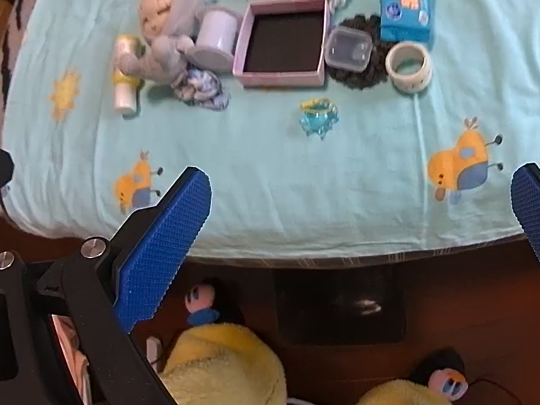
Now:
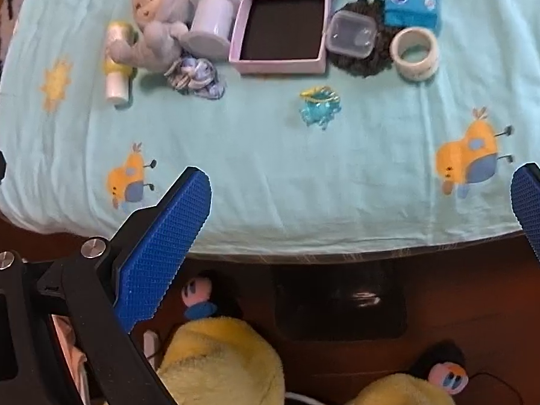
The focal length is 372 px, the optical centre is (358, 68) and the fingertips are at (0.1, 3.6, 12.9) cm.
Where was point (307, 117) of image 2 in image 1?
[307, 127]
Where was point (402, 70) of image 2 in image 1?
[396, 82]
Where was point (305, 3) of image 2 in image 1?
[305, 19]
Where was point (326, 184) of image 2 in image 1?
[325, 191]
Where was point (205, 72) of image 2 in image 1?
[210, 84]
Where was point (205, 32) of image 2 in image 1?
[209, 46]
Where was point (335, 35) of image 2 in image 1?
[333, 50]
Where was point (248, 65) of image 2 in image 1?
[250, 77]
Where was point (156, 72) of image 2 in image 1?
[163, 83]
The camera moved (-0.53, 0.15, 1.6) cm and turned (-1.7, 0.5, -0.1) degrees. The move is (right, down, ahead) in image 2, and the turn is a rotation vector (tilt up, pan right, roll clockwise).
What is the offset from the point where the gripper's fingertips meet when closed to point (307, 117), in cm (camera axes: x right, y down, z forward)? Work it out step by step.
Same point in image 1: (307, 127)
Lens distortion: small
Corrected for the turn = (307, 127) rotated by (1.7, -0.5, 0.1) degrees = (304, 116)
Parallax in x = 304 − 307 = -3 px, too small to triangulate
Depth by eye ≈ 28.1 cm
Right of the camera = (x − centre x) × depth / focal length = (307 − 358) × 28.1 / 372 = -3.9 cm
Down from the camera = (y − centre y) × depth / focal length = (117 − 68) × 28.1 / 372 = 3.7 cm
Offset = (right, down, depth) − fingertips = (-3.9, 3.7, 28.1) − (0.1, 3.6, 12.9) = (-4.0, 0.1, 15.2) cm
Between the fingers? no
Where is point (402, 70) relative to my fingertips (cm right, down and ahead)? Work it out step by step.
Same point in image 1: (396, 82)
Lens distortion: small
Corrected for the turn = (396, 82) rotated by (1.7, -0.5, 0.1) degrees = (393, 71)
Parallax in x = 393 − 402 = -9 px, too small to triangulate
Depth by eye ≈ 27.0 cm
Right of the camera = (x − centre x) × depth / focal length = (402 − 358) × 27.0 / 372 = 3.2 cm
Down from the camera = (y − centre y) × depth / focal length = (70 − 68) × 27.0 / 372 = 0.1 cm
Offset = (right, down, depth) − fingertips = (3.2, 0.1, 27.0) − (0.1, 3.6, 12.9) = (3.1, -3.5, 14.1) cm
Between the fingers? no
